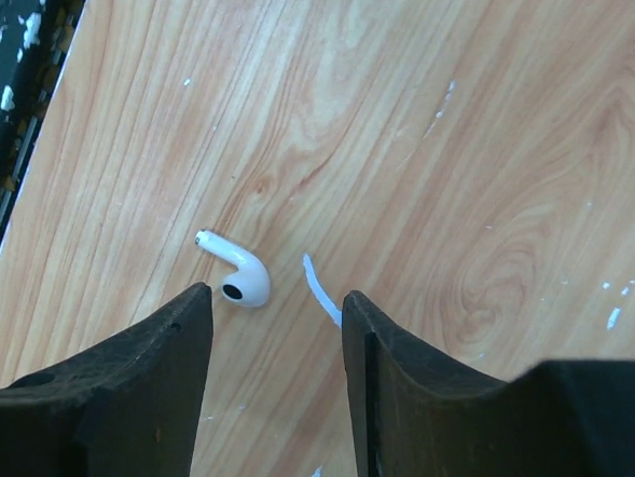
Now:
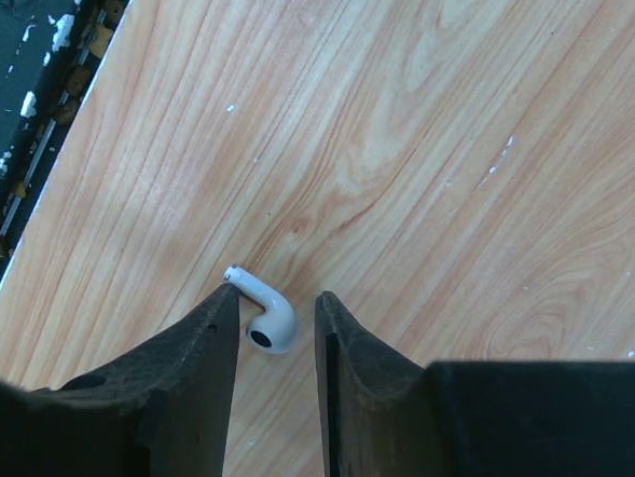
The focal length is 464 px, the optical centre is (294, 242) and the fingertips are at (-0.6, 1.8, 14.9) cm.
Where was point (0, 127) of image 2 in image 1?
out of view
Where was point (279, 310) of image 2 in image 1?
[251, 268]
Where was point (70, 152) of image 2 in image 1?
[47, 137]
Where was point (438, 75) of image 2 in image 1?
[374, 30]
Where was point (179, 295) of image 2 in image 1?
[158, 262]
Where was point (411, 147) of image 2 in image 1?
[358, 100]
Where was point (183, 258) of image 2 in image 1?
[158, 226]
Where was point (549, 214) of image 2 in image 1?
[500, 151]
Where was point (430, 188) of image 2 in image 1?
[381, 137]
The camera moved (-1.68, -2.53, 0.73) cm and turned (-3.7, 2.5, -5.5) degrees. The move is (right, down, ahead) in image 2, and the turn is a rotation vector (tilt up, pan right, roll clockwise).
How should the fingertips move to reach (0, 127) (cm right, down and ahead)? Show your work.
Match in image 1: out of view, so can't triangulate
Depth by eye ≈ 13.6 cm
Right of the camera = (x - centre x) * depth / focal length = (0 - 294) * 13.6 / 464 = -8.6 cm
Down from the camera = (y - centre y) * depth / focal length = (127 - 242) * 13.6 / 464 = -3.4 cm
From the fingertips = (right, down, depth) - fingertips = (-8.6, -3.4, 13.6) - (-0.6, 1.8, 14.9) = (-8.0, -5.2, -1.3) cm
Between the fingers? no
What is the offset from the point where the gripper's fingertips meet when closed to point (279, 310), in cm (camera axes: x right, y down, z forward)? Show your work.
Match in image 1: (251, 268)
Lens distortion: small
Without the rotation = (251, 268) rotated by (3.7, -2.5, 5.5) degrees = (230, 233)
Disparity in y = 233 - 310 = -77 px
Pixels from centre = 233 - 242 = -9 px
Depth = (focal length * move down - pixels from centre * move ahead) / disparity = (464 * (-2.53) - (-9) * 0.73) / (-77) = (-1173.92 - (-6.57)) / (-77) = -1167.35 / (-77) = 15.2 cm
Right of the camera = (x - centre x) * depth / focal length = (279 - 294) * 15.2 / 464 = -0.5 cm
Down from the camera = (y - centre y) * depth / focal length = (310 - 242) * 15.2 / 464 = 2.2 cm
From the fingertips = (right, down, depth) - fingertips = (-0.5, 2.2, 15.2) - (-0.6, 1.8, 14.9) = (0.1, 0.4, 0.3) cm
Between the fingers? yes
